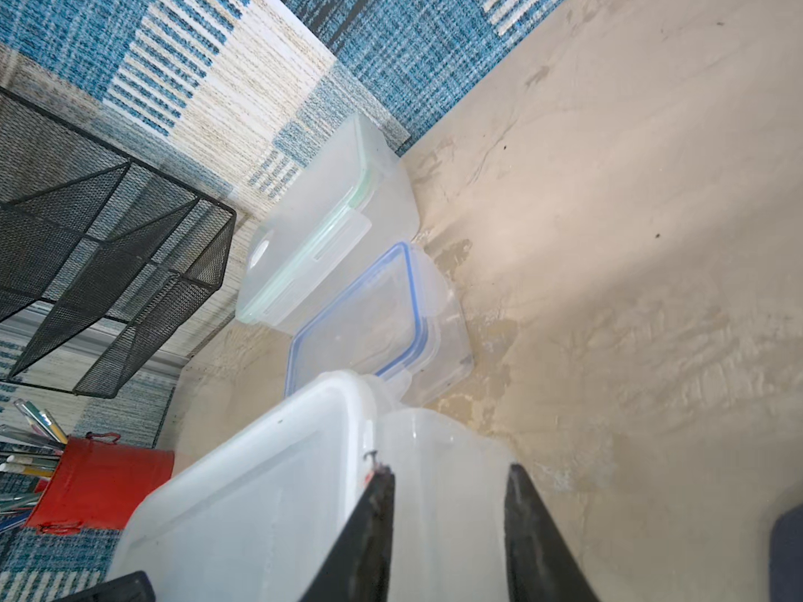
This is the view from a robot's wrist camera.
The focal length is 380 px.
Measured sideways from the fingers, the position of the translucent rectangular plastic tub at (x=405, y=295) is 3 cm to the left.
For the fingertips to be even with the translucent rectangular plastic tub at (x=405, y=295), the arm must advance 13 cm.
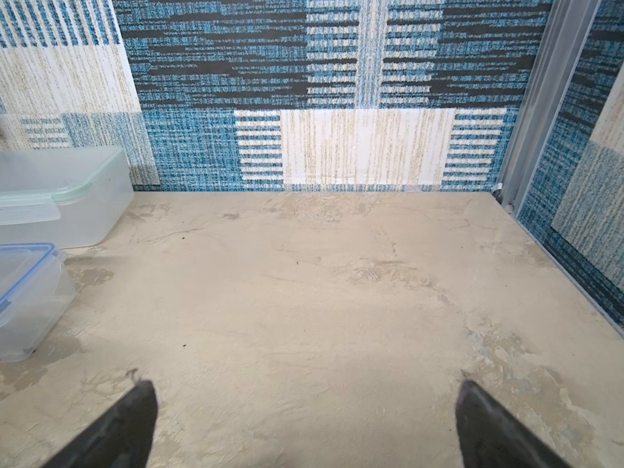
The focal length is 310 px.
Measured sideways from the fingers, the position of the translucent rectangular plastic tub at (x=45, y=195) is 28 cm to the left.
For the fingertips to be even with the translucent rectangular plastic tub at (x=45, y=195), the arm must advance 24 cm.
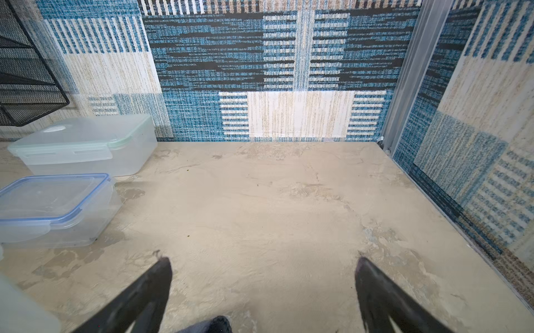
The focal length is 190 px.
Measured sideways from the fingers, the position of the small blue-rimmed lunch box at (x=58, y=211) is 24 cm to the left.
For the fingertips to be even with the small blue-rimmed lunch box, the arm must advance 11 cm.
